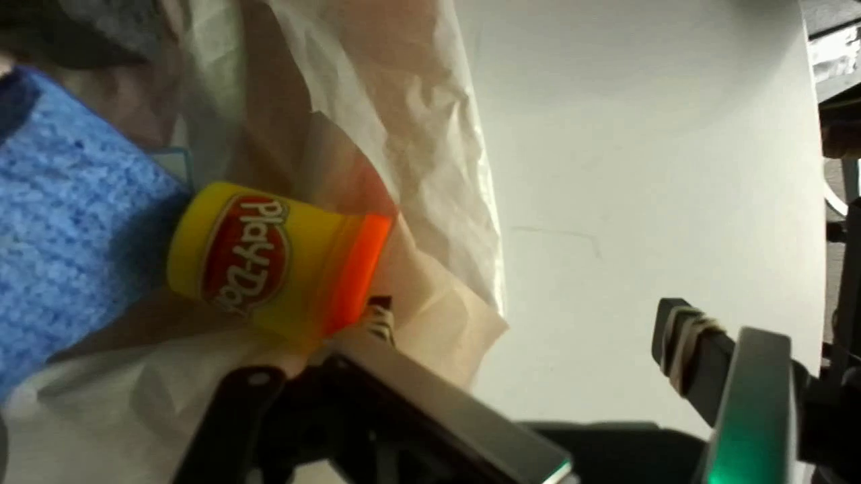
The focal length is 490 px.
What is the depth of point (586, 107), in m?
0.198
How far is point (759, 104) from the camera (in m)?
0.208
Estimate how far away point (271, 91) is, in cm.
17.1
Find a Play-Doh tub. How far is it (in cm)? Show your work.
Location: (248, 259)
Edges: (251, 319), (293, 199)
Size in pixels = sqrt((293 - 251)^2 + (319 - 199)^2) = 127 px
True size ≈ 3.6 cm
Distance from the camera = focal length * true size / size in pixels = 490 * 3.6 / 127 = 13.9 cm
